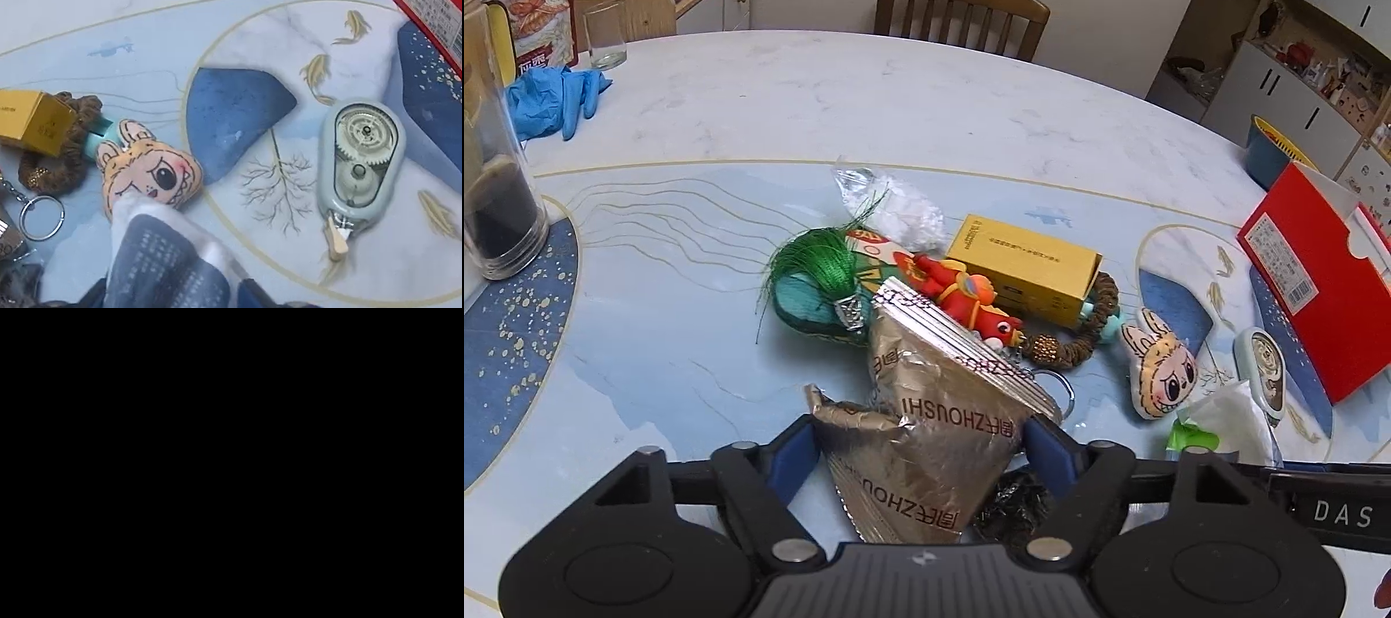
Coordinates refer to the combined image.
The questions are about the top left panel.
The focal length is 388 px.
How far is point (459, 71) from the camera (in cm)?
22.2
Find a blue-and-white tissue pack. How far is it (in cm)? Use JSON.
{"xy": [166, 289], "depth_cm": 12.3}
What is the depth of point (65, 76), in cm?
28.1
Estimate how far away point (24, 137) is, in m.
0.199
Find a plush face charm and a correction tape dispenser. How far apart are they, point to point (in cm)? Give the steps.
Plush face charm: pixel (151, 170), depth ≈ 19.3 cm
Correction tape dispenser: pixel (361, 154), depth ≈ 19.3 cm
Difference in the image plane ≈ 11.4 cm
Depth difference = 19.3 - 19.3 = 0.0 cm
Straight-line distance = √(difference in the image plane² + depth difference²) = √(11.4² + 0.0²) = 11.4 cm
